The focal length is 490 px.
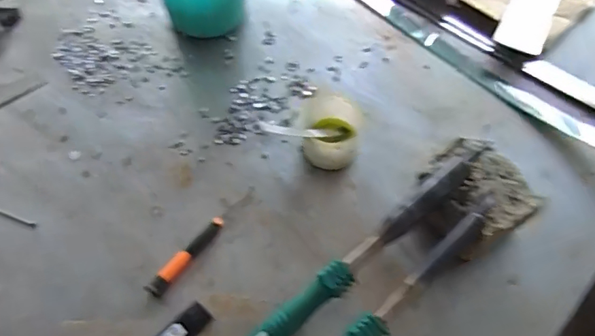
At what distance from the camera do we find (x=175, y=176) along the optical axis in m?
0.536

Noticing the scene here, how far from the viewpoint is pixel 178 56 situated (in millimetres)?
631

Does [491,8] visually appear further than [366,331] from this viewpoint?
Yes

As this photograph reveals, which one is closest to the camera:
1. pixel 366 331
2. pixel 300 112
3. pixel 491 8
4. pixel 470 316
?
pixel 366 331

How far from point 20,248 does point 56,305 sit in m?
0.075

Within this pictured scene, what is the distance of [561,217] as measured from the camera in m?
0.506

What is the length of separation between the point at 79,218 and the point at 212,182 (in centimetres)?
14.1

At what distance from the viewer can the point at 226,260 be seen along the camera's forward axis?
0.481 meters

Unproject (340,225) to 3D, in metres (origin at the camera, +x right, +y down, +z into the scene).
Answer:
(0.044, 0.058, 0.497)

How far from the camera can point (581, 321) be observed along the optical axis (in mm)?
1204

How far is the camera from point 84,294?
18.47 inches

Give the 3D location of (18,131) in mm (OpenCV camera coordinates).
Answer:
(-322, -42, 568)

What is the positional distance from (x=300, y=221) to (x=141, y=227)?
163 mm

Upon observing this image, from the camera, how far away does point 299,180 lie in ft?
1.750

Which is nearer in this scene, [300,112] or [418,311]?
[418,311]

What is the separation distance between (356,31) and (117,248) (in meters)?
0.404

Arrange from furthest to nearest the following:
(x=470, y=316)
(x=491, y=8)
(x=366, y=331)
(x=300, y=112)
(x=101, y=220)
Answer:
1. (x=491, y=8)
2. (x=300, y=112)
3. (x=101, y=220)
4. (x=470, y=316)
5. (x=366, y=331)

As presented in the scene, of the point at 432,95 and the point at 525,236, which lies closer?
the point at 525,236

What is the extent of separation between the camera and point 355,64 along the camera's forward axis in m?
0.623

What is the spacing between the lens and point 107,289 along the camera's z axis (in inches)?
18.59

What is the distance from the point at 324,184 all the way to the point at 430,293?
0.156m

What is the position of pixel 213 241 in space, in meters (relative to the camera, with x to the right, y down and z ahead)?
(-0.084, 0.074, 0.492)

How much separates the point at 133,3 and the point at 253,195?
34.8 centimetres
